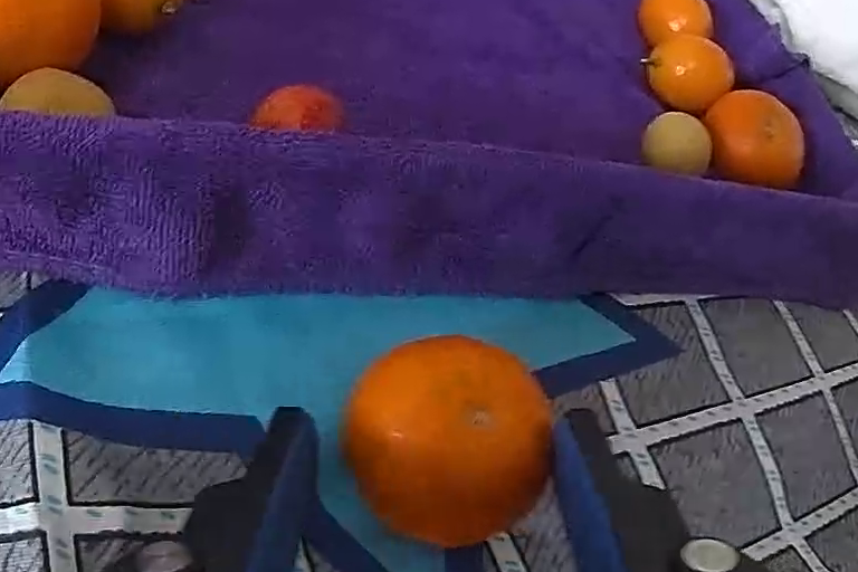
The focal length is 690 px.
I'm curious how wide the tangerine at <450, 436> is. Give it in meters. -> 0.037
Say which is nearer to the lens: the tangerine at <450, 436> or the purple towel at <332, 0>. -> tangerine
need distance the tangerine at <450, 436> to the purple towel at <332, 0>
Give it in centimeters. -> 15.5
